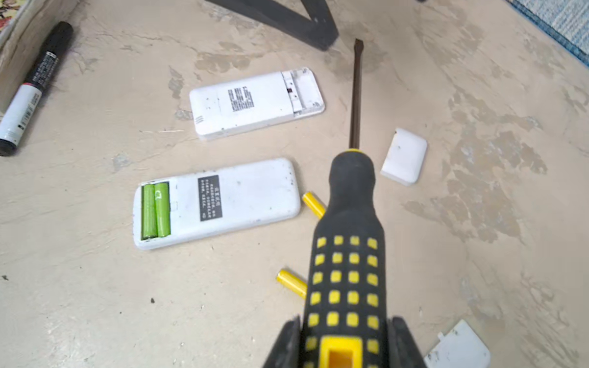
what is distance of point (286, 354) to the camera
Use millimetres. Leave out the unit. 73
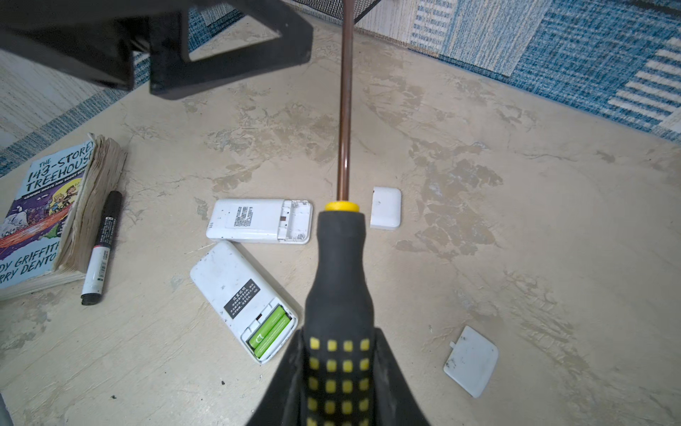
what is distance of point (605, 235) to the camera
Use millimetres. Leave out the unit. 278
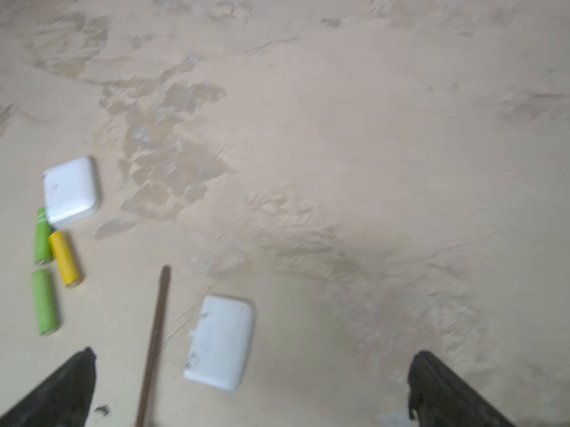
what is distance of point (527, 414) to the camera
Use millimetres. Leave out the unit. 203
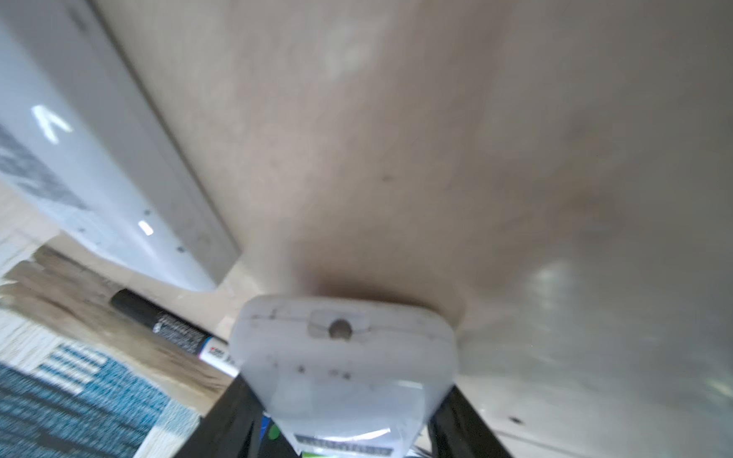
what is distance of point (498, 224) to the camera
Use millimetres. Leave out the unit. 43
